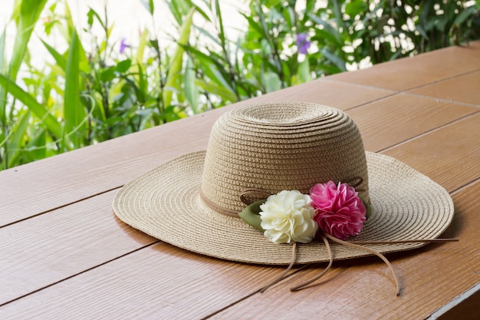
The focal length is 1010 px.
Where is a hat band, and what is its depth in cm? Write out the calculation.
Position in the image: (261, 195)
Endpoints: (206, 204), (363, 181)
Size in pixels = √((363 − 206)² + (204 − 181)²) = 159 px
True size ≈ 17.7 cm
Depth = focal length × true size / size in pixels = 1010 × 17.7 / 159 = 112.4 cm
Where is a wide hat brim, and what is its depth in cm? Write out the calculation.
Position in the image: (244, 243)
Endpoints: (116, 213), (452, 213)
Size in pixels = 452 − 116 = 336 px
True size ≈ 39.4 cm
Depth = focal length × true size / size in pixels = 1010 × 39.4 / 336 = 118.4 cm
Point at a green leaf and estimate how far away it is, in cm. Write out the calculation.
Position in the image: (73, 95)
Endpoints: (73, 32), (76, 147)
Size in pixels = √((76 − 73)² + (147 − 32)²) = 115 px
True size ≈ 20.1 cm
Depth = focal length × true size / size in pixels = 1010 × 20.1 / 115 = 176.5 cm
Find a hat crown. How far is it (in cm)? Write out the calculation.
Position in the image: (281, 152)
Endpoints: (205, 161), (360, 141)
Size in pixels = √((360 − 205)² + (161 − 141)²) = 156 px
True size ≈ 17.5 cm
Depth = focal length × true size / size in pixels = 1010 × 17.5 / 156 = 113.3 cm
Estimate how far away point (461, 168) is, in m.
1.34
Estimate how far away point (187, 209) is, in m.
1.19
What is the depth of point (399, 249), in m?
1.09
